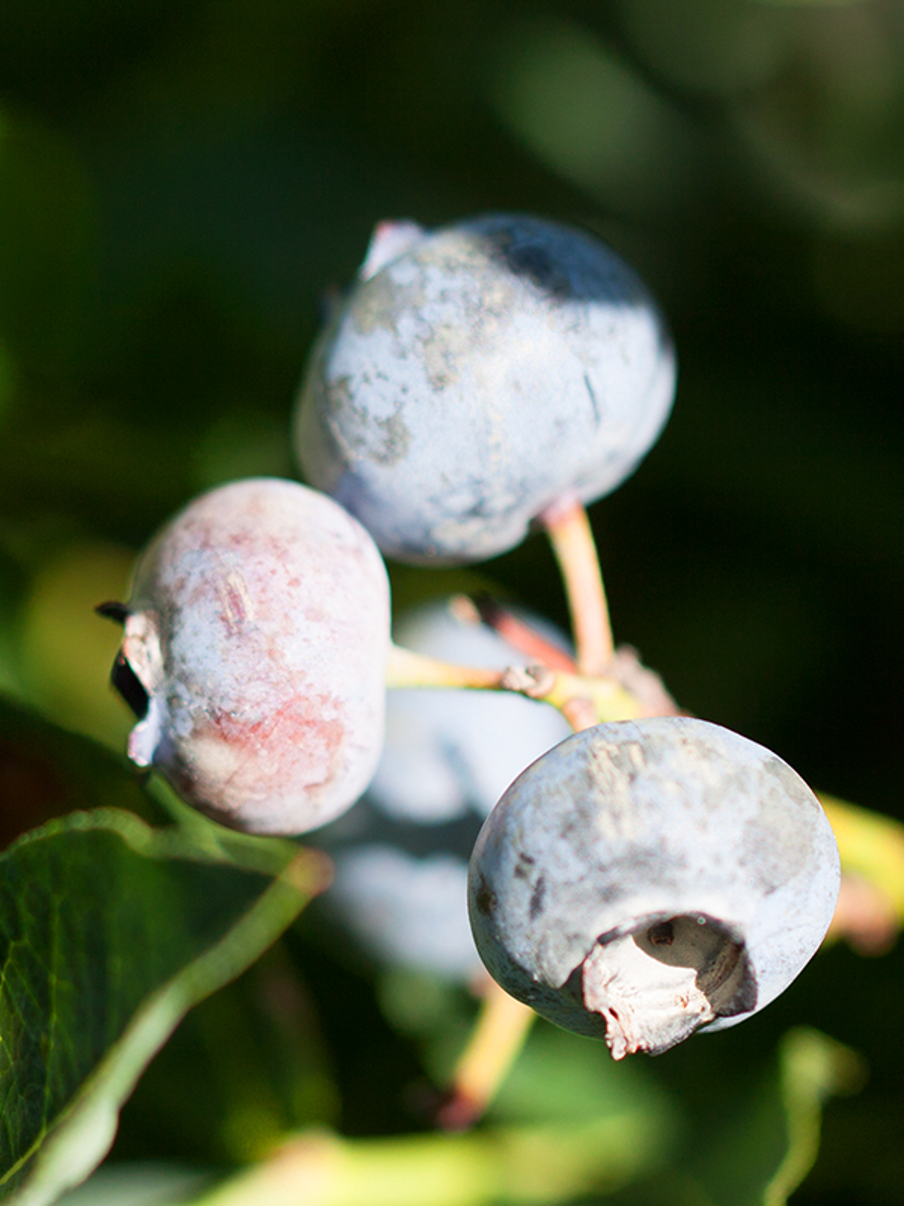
Let me know the length of the blueberry stem at pixel (522, 682). Tell me briefly. Answer: Maybe 10 mm.
Is the breadth of the blueberry at pixel (482, 383) smaller than 40 mm? Answer: yes
What distance is the blueberry stem at pixel (522, 682) from the camera at? Tell me briefly. Answer: Its depth is about 66 mm.
the blueberry cluster at pixel (306, 655), width
Tell me briefly. Answer: I'd estimate 30 mm.
How far into the scene is the blueberry cluster at pixel (306, 655), counting from the camera? Tell me briefly. Answer: Depth: 63 mm.
